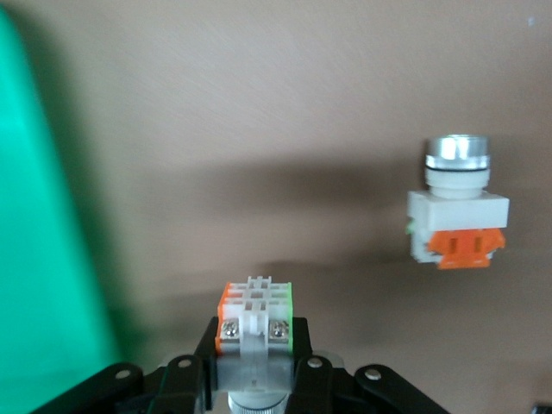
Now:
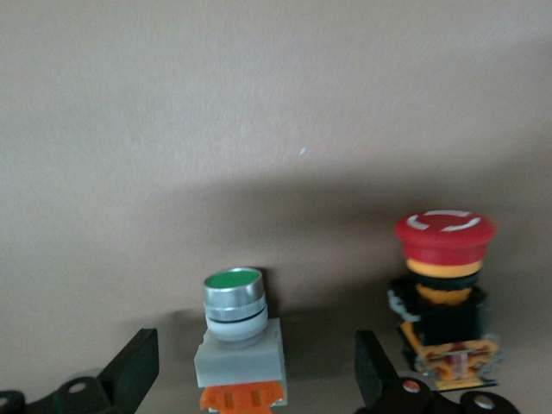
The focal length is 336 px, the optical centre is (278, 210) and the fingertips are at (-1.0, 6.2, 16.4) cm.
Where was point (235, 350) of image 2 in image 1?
[464, 199]
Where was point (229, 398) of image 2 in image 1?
[455, 242]
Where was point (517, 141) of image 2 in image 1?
out of view
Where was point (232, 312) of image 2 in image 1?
[467, 162]
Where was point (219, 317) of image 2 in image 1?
[452, 166]
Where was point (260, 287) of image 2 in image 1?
[485, 145]
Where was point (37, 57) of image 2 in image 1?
out of view
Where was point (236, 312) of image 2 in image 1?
[470, 162]
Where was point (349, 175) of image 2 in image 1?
out of view
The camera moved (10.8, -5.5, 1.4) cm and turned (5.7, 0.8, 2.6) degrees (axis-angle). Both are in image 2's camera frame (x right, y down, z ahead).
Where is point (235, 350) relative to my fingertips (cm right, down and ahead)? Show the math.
Match in image 1: (464, 199)
Lens distortion: small
Without the rotation = (464, 199) rotated by (-5.7, -0.8, -2.6) degrees = (458, 224)
Shift in x = 458 - 235 = 223 px
Pixels from centre = 458 - 278 = 180 px
Depth = (focal length * move right - pixels from centre * move ahead) / shift = (336 * 10.8 - 180 * 1.4) / 223 = (3628.8 - 252) / 223 = 3376.8 / 223 = 15.1 cm
Right of the camera = (x - centre x) * depth / focal length = (235 - 278) * 15.1 / 336 = -1.9 cm
Down from the camera = (y - centre y) * depth / focal length = (350 - 210) * 15.1 / 336 = 6.3 cm
Offset = (right, down, depth) - fingertips = (-1.9, 6.3, 15.1) - (-1.0, 6.2, 16.4) = (-0.9, 0.1, -1.3) cm
If I closed now, would that point be between the fingertips? yes
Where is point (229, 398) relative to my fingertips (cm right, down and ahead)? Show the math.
Match in image 1: (455, 242)
Lens distortion: small
Without the rotation = (455, 242) rotated by (-5.7, -0.8, -2.6) degrees = (453, 268)
Shift in x = 453 - 229 = 224 px
Pixels from centre = 453 - 278 = 175 px
Depth = (focal length * move right - pixels from centre * move ahead) / shift = (336 * 10.8 - 175 * 1.4) / 224 = (3628.8 - 245) / 224 = 3383.8 / 224 = 15.1 cm
Right of the camera = (x - centre x) * depth / focal length = (229 - 278) * 15.1 / 336 = -2.2 cm
Down from the camera = (y - centre y) * depth / focal length = (398 - 210) * 15.1 / 336 = 8.4 cm
Offset = (right, down, depth) - fingertips = (-2.2, 8.4, 15.1) - (-1.0, 6.2, 16.4) = (-1.2, 2.2, -1.3) cm
If I closed now, would that point be between the fingertips? no
